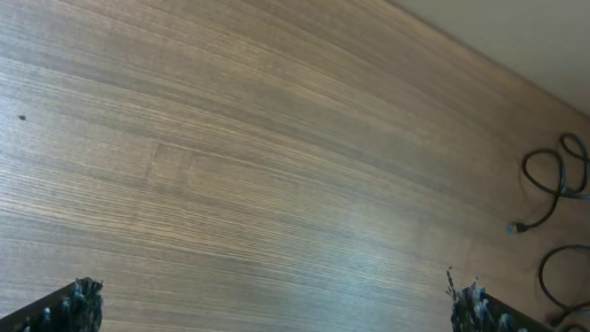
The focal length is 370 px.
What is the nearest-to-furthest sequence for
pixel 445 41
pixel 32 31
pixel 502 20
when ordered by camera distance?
pixel 32 31 → pixel 502 20 → pixel 445 41

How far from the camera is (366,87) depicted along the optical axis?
0.50 metres

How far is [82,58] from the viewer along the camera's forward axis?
35.7cm

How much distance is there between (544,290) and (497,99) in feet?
1.12

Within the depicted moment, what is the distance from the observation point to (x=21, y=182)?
0.33 meters

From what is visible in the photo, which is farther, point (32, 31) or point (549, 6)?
point (549, 6)

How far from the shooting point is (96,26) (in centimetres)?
36.4

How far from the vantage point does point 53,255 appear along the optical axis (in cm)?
33.8

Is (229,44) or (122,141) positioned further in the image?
(229,44)

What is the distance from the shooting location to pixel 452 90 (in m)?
0.58

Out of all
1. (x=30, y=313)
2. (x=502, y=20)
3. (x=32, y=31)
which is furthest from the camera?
(x=502, y=20)

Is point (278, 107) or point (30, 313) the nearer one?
point (30, 313)

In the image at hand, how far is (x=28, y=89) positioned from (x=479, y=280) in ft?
2.09

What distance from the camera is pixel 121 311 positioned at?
0.36 metres

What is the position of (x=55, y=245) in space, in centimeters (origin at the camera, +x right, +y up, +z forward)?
(-22.5, -7.4, 34.0)

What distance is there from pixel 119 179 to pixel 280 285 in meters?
0.21

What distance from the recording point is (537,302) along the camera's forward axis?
641mm

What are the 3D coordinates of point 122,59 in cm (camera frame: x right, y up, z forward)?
(-17.5, 10.9, 37.3)

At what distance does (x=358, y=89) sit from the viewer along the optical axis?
0.50 m

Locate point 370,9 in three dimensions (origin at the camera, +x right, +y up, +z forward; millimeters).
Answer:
(103, 214, 514)

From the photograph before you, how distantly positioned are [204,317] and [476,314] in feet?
1.19

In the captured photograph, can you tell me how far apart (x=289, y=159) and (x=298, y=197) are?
47mm

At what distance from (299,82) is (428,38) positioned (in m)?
0.23
